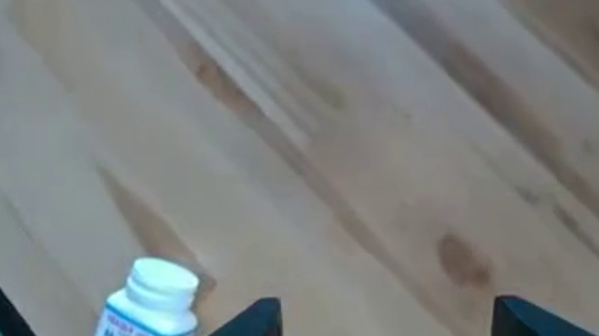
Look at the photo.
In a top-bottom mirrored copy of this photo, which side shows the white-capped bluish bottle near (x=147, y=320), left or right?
left
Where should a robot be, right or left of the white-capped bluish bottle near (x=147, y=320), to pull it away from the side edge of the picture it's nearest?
right
